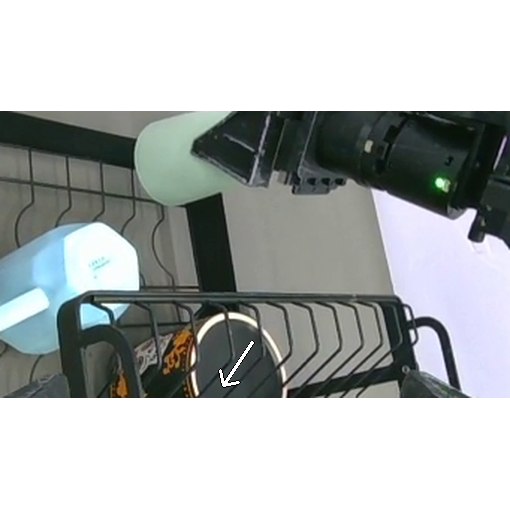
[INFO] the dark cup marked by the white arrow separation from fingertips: 29.1 cm
